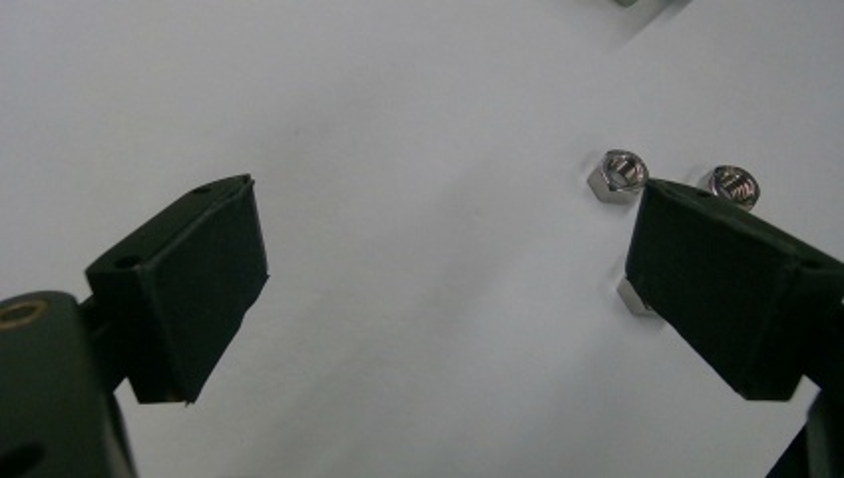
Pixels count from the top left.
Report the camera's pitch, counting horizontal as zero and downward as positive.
69 deg
